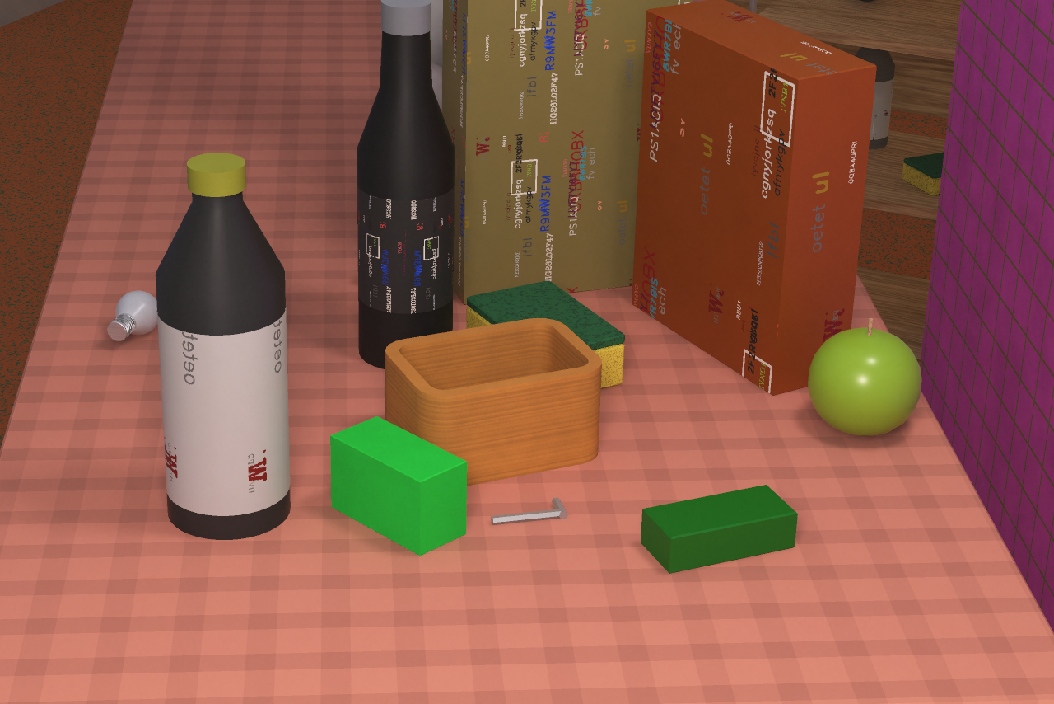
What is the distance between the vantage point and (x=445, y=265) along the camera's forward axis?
53.34 inches

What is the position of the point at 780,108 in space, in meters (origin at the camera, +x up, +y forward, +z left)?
(0.144, 1.284, -0.149)

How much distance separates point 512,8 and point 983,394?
105.8 centimetres

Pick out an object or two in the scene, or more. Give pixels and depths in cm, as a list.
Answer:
- block (398, 485): 116.0 cm
- bulb (133, 316): 138.8 cm

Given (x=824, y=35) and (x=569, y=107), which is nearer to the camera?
(x=569, y=107)

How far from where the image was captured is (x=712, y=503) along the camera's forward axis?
1180 millimetres

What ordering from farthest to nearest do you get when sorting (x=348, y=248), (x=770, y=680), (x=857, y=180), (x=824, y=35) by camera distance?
(x=824, y=35) → (x=348, y=248) → (x=857, y=180) → (x=770, y=680)

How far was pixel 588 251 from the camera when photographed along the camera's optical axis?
147.8cm

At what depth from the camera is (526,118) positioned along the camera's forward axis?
4.664ft

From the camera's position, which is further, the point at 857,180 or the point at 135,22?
the point at 135,22

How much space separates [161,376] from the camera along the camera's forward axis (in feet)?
3.798

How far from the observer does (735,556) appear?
3.832ft

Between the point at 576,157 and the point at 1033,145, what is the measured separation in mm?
811

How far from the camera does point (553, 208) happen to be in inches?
57.31

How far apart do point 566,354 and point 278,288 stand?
0.215m

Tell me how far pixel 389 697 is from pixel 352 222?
611 mm

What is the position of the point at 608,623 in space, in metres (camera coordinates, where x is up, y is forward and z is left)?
(-0.138, 1.110, -0.042)

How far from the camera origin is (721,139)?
1.342 meters
